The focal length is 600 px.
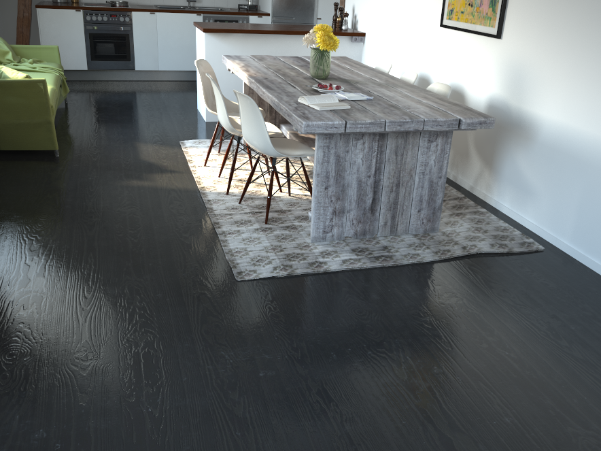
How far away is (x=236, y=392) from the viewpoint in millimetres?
2287

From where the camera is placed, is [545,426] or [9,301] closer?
[545,426]

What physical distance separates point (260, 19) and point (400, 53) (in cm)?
325

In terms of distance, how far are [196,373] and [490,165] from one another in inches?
110

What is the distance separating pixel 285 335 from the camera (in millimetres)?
2659

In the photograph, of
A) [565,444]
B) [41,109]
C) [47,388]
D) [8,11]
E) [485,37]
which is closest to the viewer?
[565,444]

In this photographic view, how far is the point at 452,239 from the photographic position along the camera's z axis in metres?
3.69

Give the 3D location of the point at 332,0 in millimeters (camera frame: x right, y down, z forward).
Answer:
(448, -3120, 8321)

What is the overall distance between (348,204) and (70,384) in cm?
182

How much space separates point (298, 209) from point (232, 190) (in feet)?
1.85

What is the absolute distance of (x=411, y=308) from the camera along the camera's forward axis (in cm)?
292

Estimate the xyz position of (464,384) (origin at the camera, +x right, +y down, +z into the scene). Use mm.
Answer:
(650, 633, 2391)

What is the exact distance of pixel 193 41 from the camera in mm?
8015

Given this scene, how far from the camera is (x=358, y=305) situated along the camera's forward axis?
2.92 metres

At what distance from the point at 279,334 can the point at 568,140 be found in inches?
83.6

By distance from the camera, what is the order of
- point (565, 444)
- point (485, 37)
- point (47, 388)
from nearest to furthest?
point (565, 444) < point (47, 388) < point (485, 37)

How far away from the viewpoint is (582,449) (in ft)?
6.83

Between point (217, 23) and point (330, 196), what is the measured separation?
3.63 metres

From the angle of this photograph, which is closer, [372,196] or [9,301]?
[9,301]

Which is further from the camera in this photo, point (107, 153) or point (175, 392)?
point (107, 153)

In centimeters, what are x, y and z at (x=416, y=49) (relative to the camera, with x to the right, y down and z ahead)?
(101, -153, 522)

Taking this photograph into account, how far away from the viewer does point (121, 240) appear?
11.4 ft

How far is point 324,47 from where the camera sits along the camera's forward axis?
407cm
